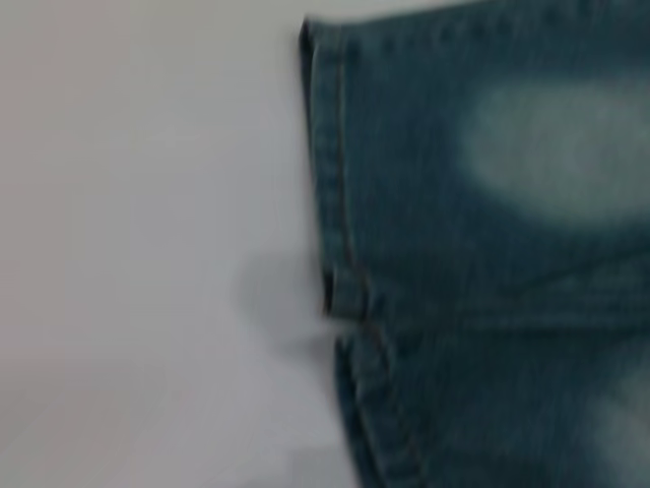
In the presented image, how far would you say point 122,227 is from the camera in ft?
1.043

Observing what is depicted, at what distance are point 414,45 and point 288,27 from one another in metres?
0.077

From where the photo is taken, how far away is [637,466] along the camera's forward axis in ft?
0.868

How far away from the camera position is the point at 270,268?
303 millimetres

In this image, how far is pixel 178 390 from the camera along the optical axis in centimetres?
28.3

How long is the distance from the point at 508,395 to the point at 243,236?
14.5 cm

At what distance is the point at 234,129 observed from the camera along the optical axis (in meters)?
0.341

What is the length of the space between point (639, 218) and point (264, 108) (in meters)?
0.204

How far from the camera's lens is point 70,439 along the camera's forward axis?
276mm

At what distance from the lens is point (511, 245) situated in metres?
0.308

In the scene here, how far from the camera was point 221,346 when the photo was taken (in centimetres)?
28.7

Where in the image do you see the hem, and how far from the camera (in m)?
(330,183), 0.327 m

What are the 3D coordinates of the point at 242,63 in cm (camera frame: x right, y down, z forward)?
(-4.4, -10.7, 36.3)

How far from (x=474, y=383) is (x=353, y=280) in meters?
0.073

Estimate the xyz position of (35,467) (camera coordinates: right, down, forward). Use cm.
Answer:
(-12.3, 9.6, 27.1)
